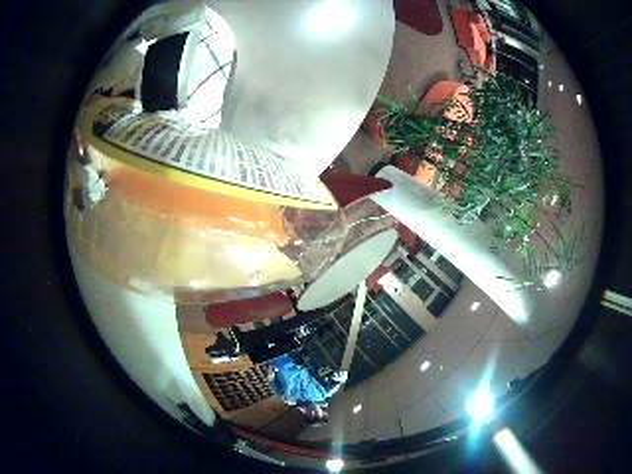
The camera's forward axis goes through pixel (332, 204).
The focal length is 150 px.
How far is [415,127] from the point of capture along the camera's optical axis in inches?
27.83

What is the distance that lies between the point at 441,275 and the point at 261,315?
5.097 meters

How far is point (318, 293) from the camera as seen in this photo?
85.9cm

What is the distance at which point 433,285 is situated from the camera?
3.707 metres

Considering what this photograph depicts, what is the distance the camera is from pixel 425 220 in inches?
48.64

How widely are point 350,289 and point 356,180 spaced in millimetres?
1190

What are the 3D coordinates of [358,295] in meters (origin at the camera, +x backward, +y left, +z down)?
(-3.691, -0.620, 2.753)

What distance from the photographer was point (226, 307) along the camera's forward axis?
40.2 centimetres

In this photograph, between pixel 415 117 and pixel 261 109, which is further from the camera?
pixel 415 117

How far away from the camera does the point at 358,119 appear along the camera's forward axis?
13.02 inches

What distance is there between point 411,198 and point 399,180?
259mm

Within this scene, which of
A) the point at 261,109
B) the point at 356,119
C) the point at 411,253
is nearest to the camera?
the point at 261,109

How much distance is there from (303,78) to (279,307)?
96.0cm

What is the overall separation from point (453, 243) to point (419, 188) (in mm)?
626

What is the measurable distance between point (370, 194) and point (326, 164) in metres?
0.231

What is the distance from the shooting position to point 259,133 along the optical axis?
22.8 cm

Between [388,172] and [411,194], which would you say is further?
[388,172]

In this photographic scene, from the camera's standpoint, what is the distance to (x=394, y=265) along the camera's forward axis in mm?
4828

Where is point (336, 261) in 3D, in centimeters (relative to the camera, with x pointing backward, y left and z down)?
(-74.2, -0.2, 33.7)

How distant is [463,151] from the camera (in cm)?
80.3

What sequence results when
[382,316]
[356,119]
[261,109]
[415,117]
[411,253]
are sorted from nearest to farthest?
[261,109]
[356,119]
[415,117]
[382,316]
[411,253]

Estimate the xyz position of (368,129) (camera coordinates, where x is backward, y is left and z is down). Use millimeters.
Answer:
(-1228, -281, -599)

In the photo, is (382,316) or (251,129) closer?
(251,129)
